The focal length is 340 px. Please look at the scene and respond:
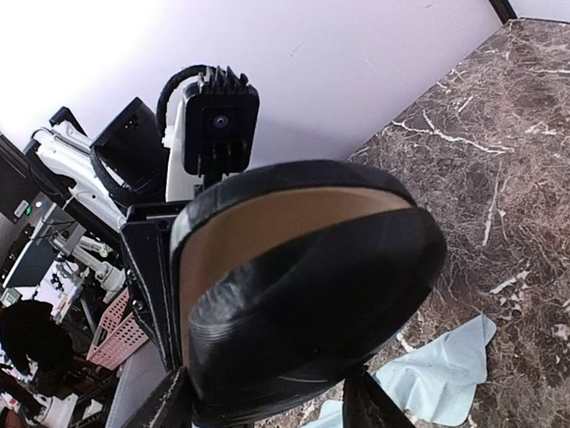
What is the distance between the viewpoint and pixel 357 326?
66 mm

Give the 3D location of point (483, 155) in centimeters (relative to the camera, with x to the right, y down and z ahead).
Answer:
(24.8, -7.2, 36.7)

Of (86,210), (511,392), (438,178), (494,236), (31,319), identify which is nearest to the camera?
(511,392)

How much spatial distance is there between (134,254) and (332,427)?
252 millimetres

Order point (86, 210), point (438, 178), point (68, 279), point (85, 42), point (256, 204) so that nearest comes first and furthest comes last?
point (256, 204) → point (438, 178) → point (85, 42) → point (86, 210) → point (68, 279)

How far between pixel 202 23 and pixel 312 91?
24.6cm

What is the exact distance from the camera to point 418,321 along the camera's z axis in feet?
0.981

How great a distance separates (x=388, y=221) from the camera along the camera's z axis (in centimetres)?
6.0

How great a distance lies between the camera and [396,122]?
1.910ft

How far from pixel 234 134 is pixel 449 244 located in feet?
0.888

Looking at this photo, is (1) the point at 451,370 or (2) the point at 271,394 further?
(1) the point at 451,370

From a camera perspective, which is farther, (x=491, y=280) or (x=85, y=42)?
(x=85, y=42)

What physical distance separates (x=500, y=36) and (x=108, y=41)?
75.6 centimetres

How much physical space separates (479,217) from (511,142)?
4.49 inches

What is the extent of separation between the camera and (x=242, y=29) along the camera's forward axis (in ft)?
1.818

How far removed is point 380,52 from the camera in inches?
22.85

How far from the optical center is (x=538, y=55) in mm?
380

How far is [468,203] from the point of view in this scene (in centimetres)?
34.3

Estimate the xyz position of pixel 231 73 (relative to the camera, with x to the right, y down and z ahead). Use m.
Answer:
(-0.025, -0.067, 0.148)

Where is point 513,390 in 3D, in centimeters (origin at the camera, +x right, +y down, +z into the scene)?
(17.2, 13.0, 18.8)

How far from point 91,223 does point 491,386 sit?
2.655 ft

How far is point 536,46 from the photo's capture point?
0.394 m

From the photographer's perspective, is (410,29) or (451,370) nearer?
(451,370)
